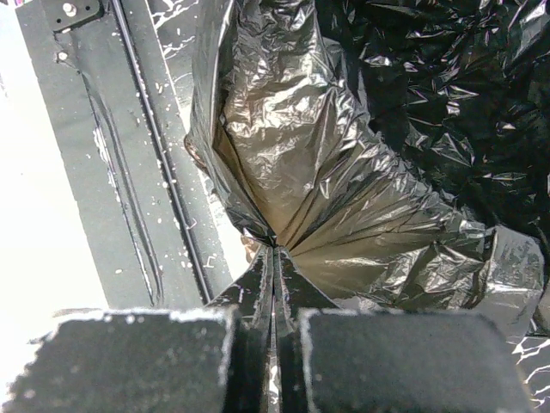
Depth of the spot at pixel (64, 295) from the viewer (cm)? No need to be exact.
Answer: 42 centimetres.
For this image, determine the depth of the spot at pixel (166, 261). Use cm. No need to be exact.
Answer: 40 centimetres.
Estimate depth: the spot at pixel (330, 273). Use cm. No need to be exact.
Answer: 16 centimetres.
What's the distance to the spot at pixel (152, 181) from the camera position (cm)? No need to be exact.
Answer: 40 centimetres.
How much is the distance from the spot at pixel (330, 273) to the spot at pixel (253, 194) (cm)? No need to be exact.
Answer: 6 centimetres.
